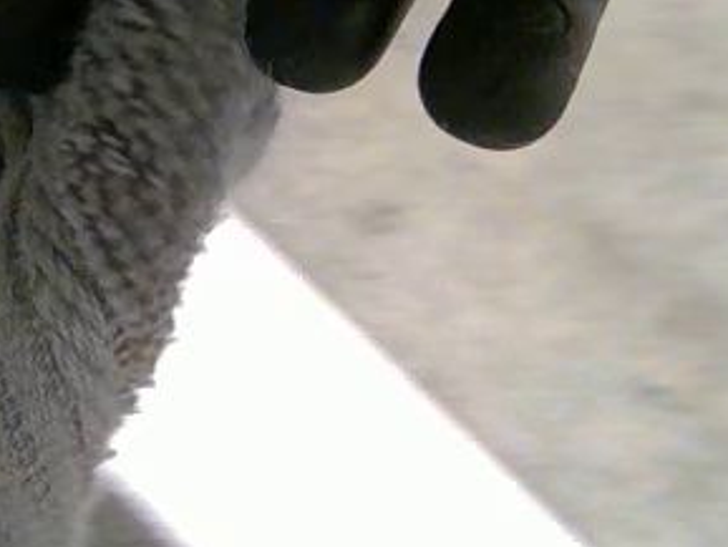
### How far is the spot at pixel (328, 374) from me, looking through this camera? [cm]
Estimated at 64.1 cm.

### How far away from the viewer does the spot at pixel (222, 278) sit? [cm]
63.7 cm from the camera.

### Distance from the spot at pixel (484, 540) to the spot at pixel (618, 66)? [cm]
About 30.0 cm apart.

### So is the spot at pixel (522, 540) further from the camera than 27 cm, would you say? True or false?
true

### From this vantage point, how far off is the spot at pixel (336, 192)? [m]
It's roughly 0.700 m from the lens.

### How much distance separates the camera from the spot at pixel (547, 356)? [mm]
Maybe 689 mm.

